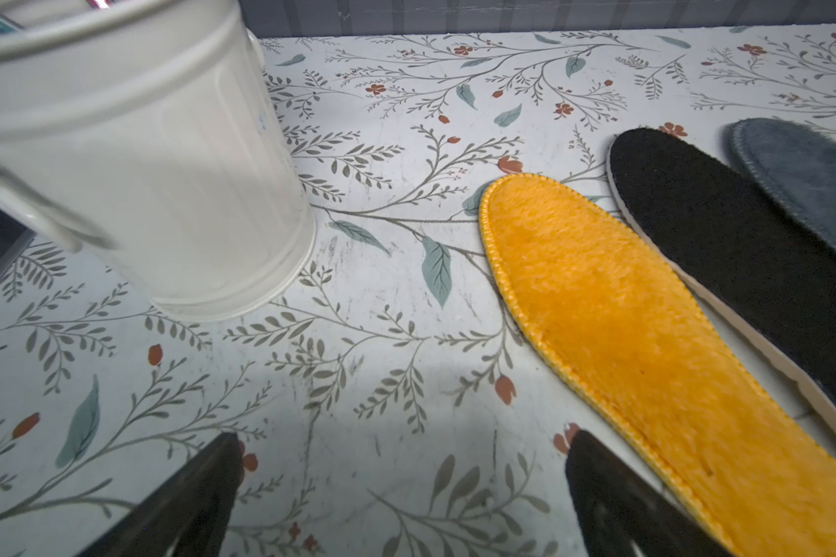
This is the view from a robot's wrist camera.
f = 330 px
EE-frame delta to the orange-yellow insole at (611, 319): 91 millimetres right / 1 millimetre up / 57 millimetres forward
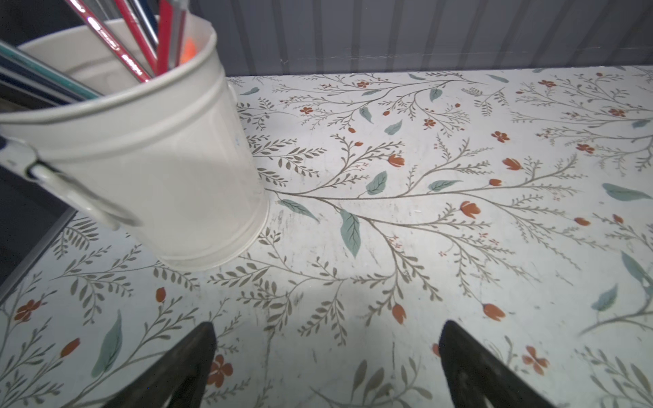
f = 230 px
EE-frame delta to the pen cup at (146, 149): 74 millimetres left / 64 millimetres up / 31 millimetres forward
